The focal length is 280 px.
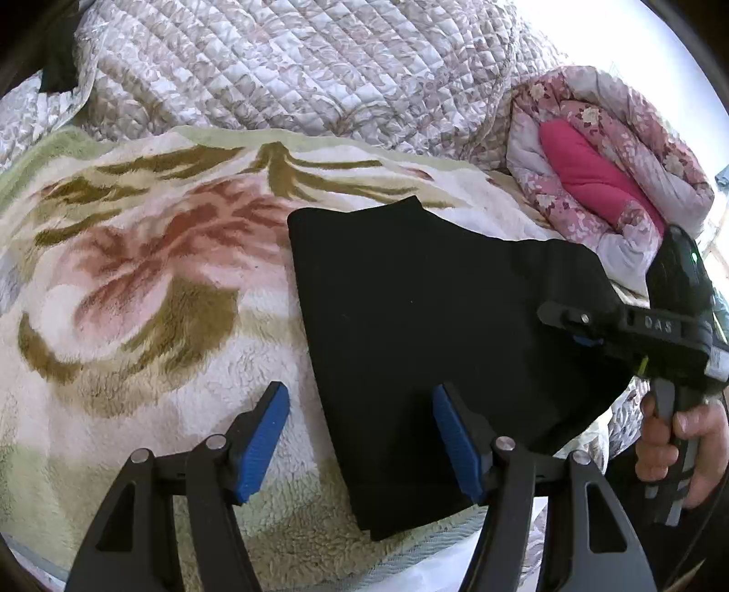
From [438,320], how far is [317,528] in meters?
0.125

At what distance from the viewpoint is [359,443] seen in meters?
0.109

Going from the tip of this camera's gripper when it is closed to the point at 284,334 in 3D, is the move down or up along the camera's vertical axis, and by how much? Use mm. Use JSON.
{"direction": "up", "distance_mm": 23}

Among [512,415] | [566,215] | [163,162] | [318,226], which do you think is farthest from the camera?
[566,215]

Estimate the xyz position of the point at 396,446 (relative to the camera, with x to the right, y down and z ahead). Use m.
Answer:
(0.016, 0.058, 0.110)

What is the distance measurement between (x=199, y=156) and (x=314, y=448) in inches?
13.07

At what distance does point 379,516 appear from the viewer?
0.296ft

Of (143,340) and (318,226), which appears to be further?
(318,226)

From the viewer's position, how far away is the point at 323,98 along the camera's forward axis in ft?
1.125

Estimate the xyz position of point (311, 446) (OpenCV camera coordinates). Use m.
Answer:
(-0.021, 0.056, 0.107)

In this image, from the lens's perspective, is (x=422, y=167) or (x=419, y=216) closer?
(x=419, y=216)

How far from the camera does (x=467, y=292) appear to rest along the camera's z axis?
0.595ft

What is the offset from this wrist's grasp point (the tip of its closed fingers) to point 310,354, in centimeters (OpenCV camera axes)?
(-2.4, -1.4, 0.2)

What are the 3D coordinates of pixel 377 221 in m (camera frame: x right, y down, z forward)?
(0.013, -0.069, 0.205)

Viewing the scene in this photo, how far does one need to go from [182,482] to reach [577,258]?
0.398 meters

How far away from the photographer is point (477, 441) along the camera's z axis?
0.074m

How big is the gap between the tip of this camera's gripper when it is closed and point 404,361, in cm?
2.6

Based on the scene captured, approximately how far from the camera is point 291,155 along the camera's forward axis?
30.6 centimetres

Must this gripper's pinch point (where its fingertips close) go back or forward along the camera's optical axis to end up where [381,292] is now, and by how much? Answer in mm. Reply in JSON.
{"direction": "forward", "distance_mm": 30}

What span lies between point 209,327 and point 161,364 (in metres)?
0.032

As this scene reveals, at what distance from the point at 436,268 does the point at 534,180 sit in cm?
47.3

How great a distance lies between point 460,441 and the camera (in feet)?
0.262

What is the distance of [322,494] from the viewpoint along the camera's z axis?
0.095 metres

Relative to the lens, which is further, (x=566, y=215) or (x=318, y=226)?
(x=566, y=215)

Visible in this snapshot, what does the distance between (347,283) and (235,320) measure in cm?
6.5

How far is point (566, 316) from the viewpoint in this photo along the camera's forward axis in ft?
0.522

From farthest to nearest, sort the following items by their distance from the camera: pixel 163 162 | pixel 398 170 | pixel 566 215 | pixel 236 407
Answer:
pixel 566 215, pixel 398 170, pixel 163 162, pixel 236 407
